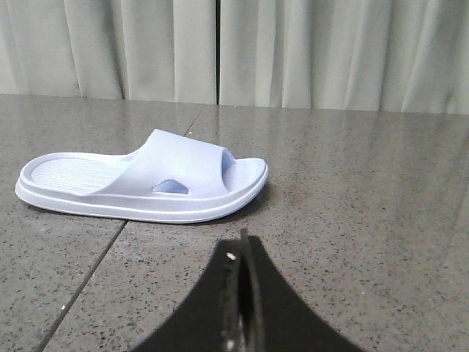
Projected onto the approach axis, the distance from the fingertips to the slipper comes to 19 centimetres.
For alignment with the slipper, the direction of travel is left.
